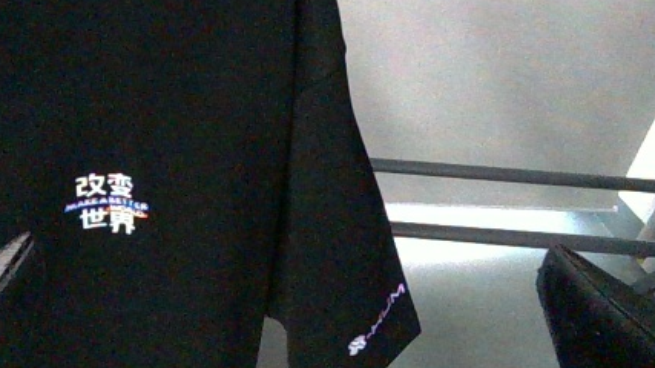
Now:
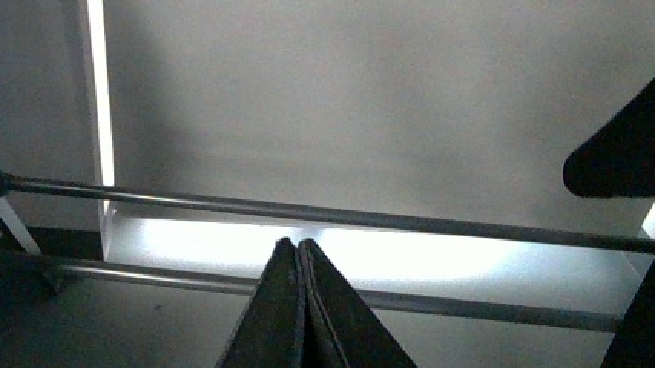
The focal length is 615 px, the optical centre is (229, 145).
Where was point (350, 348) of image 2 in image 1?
on the gripper
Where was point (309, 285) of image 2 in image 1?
on the gripper
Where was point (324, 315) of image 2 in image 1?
on the gripper
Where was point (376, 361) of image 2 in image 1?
on the gripper
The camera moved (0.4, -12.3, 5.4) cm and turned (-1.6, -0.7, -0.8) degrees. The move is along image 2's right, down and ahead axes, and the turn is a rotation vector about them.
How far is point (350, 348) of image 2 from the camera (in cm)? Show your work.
Same point in image 1: it moves with the camera, so can't triangulate
Depth by eye ≈ 7.3 cm
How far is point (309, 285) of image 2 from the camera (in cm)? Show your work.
Same point in image 1: it moves with the camera, so can't triangulate
Depth by eye ≈ 8.5 cm
